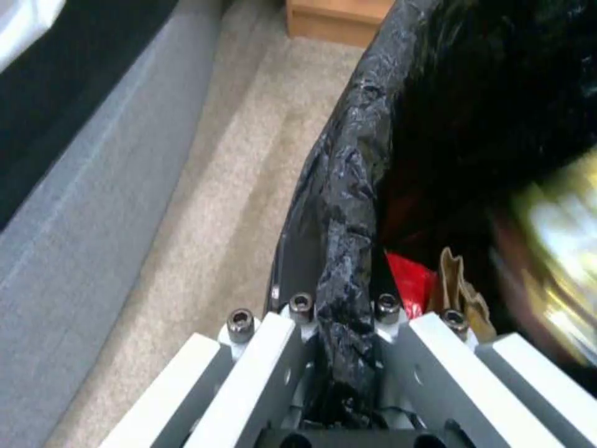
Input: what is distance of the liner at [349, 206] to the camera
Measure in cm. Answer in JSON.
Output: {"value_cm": 10.5}
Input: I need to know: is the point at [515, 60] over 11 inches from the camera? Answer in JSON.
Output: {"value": false}
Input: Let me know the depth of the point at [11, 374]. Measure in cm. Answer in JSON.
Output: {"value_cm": 35.0}
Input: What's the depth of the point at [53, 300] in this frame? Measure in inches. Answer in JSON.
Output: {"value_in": 14.9}
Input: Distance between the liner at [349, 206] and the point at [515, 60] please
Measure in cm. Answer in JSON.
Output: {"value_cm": 13.7}
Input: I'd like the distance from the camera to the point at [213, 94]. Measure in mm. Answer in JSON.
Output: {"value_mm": 707}
